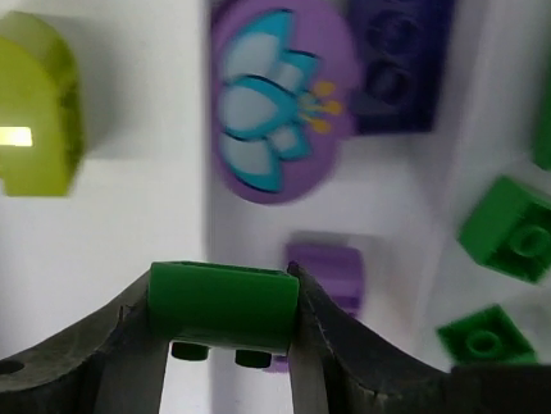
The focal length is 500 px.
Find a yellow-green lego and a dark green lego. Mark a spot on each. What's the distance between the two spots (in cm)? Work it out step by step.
Yellow-green lego: pixel (23, 60), depth ~ 13.0 cm
Dark green lego: pixel (519, 230), depth ~ 19.1 cm
Difference across the image ~ 16.9 cm
Depth difference = 19.1 - 13.0 = 6.1 cm
Distance = sqrt(difference across the image**2 + depth difference**2) = sqrt(16.9**2 + 6.1**2) = 18.0 cm
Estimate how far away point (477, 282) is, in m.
0.226
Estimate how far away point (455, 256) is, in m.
0.218
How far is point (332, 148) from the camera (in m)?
0.151
